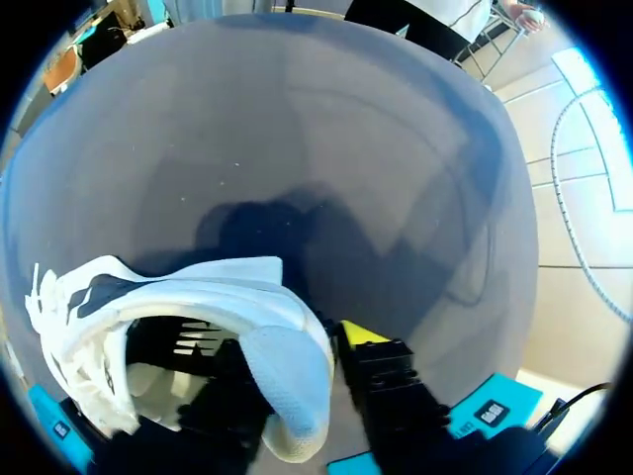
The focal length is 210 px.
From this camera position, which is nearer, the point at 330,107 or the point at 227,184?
the point at 227,184

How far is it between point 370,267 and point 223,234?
123mm

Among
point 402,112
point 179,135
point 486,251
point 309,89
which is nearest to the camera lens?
point 179,135

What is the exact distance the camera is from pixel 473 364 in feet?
0.708

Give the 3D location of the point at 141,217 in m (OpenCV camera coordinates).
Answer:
(-0.146, -0.022, 0.131)

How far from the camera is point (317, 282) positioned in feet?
0.537

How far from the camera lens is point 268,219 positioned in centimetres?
15.7

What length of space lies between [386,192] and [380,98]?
0.380ft

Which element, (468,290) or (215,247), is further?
(468,290)

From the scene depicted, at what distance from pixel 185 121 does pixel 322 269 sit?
183 mm

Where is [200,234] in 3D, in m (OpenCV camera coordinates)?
(-0.088, -0.007, 0.144)

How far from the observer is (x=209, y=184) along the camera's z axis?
0.146m

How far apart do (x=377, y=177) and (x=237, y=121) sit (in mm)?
135

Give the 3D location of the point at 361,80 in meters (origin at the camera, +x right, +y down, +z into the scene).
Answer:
(0.053, -0.185, 0.182)

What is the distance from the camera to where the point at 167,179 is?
0.137m

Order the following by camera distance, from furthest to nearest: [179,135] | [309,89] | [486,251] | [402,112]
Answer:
[486,251] > [402,112] > [309,89] > [179,135]

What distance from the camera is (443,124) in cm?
20.9

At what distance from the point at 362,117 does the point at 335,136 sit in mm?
41

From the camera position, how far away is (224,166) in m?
0.149

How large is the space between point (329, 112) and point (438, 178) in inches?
5.45

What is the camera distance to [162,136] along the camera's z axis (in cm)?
13.5

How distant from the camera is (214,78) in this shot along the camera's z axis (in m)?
0.145

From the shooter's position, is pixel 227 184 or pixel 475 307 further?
pixel 475 307
